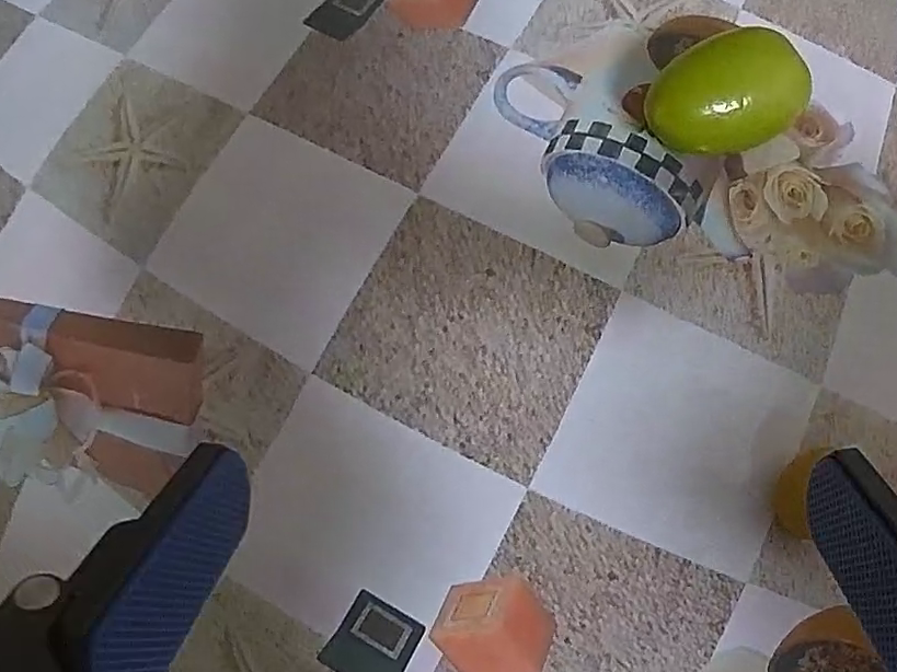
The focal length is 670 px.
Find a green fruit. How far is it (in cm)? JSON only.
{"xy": [727, 90], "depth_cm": 18.3}
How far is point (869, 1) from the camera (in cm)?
23.9
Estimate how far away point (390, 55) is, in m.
0.217
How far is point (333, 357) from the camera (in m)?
0.179
